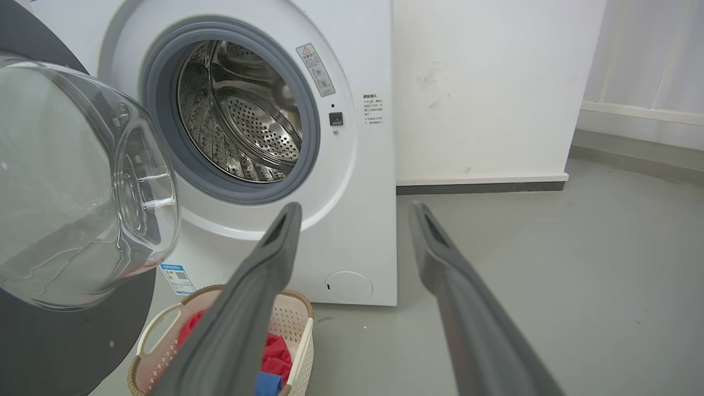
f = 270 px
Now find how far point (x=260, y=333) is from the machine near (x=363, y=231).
479 mm
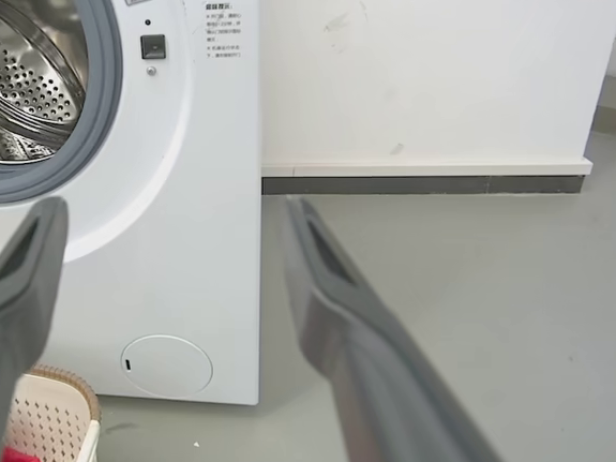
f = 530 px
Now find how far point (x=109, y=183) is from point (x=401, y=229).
700 mm
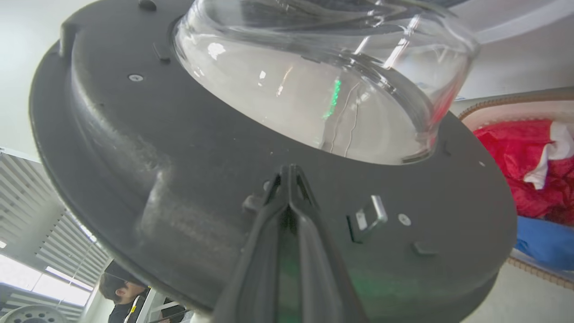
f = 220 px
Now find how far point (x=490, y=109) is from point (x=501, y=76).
70 mm
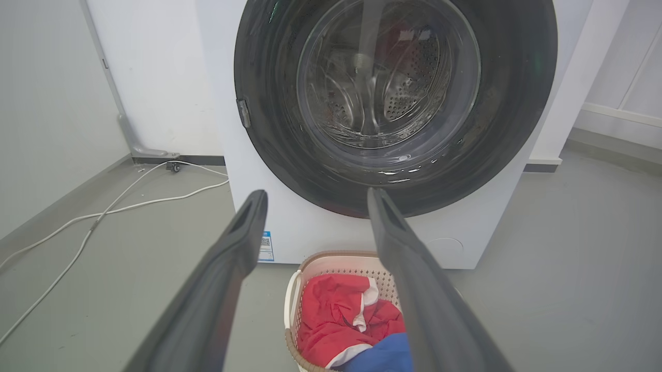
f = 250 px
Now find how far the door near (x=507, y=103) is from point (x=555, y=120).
954 mm
